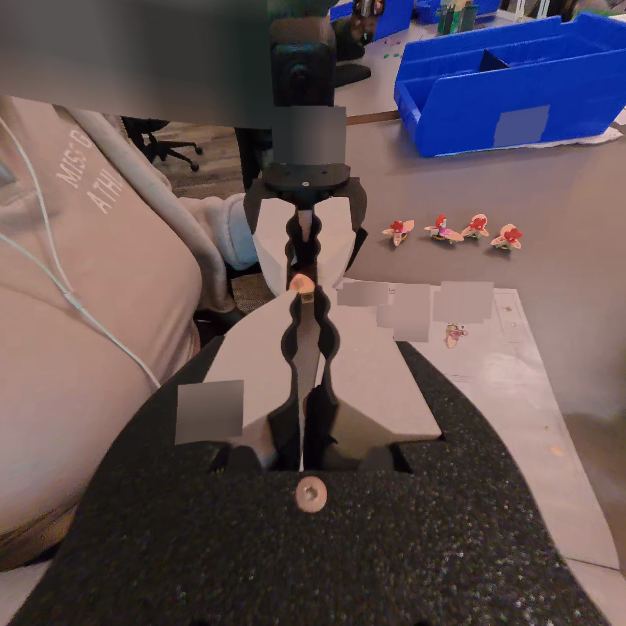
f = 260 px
point [409, 226] z-depth (centimetres) ... 32
point [52, 540] camera distance (centimetres) ... 17
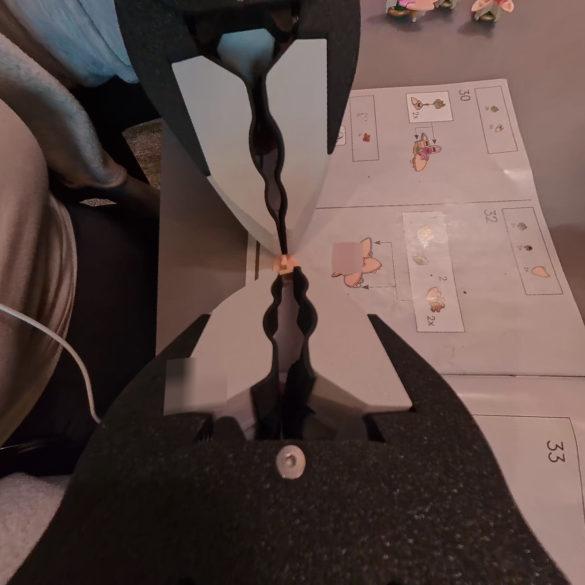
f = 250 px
point [360, 62] z-depth (centimetres) ... 19
point [225, 84] camera distance (centimetres) ... 10
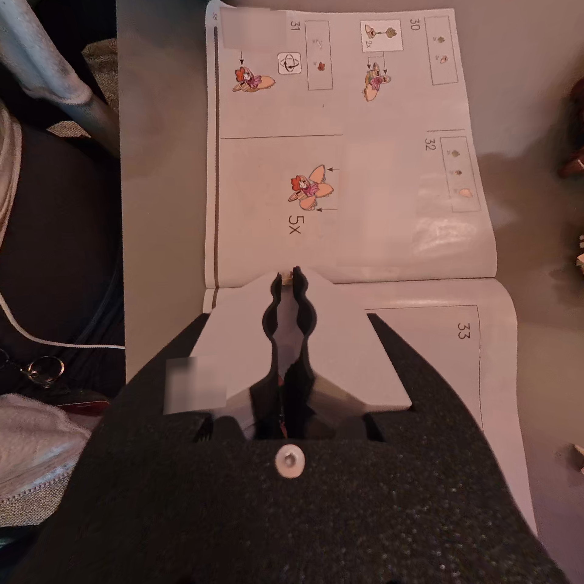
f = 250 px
point [27, 331] z-depth (centimetres) ... 20
point [358, 46] camera distance (centimetres) ... 18
